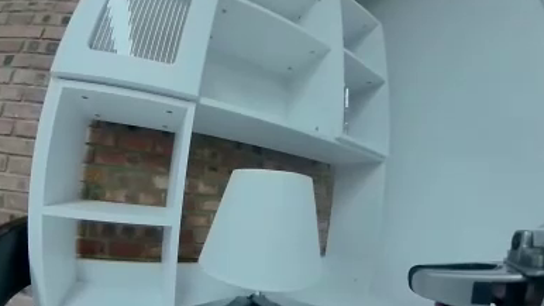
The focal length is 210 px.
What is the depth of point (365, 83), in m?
0.725
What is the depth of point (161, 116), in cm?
46.6
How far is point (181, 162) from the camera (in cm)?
40.6
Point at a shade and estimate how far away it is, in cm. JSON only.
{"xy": [261, 243], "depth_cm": 28.3}
